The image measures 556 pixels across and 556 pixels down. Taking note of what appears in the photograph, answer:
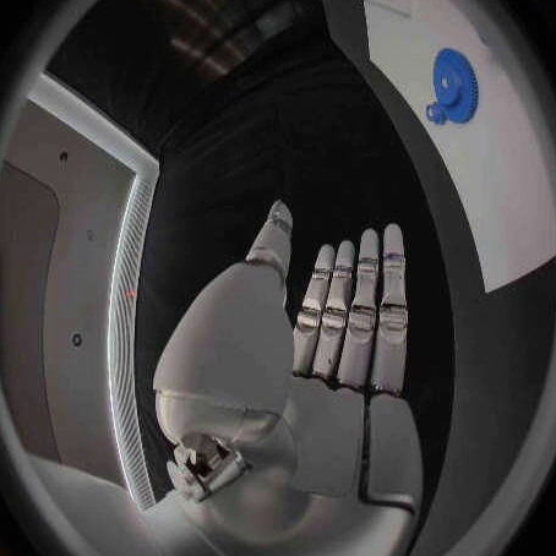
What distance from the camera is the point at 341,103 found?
2.060ft

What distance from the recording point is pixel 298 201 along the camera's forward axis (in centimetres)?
64.0

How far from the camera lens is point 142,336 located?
3.139ft

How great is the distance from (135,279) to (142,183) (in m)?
0.705

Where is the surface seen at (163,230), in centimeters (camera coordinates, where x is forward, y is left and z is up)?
(100.3, 82.2, 27.3)

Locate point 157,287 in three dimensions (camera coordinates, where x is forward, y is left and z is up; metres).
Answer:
(0.940, 0.813, -0.049)

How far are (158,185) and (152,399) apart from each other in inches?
56.07

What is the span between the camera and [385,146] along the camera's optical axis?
52.0 centimetres

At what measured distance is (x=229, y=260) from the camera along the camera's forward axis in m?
0.727

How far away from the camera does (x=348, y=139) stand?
59.0 cm

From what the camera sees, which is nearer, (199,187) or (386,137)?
(386,137)

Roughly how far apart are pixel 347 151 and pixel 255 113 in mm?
637

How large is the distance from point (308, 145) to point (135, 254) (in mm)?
1411

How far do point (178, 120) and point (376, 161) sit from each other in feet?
4.748

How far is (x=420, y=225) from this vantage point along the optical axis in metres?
0.420

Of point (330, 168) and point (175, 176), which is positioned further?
point (175, 176)

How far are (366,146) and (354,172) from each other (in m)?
0.130

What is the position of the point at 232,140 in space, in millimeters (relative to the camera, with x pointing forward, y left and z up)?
(868, 282, 684)

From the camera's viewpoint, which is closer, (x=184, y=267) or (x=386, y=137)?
(x=386, y=137)

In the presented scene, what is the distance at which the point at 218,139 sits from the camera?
3.038 feet

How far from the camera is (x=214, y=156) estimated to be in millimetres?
905
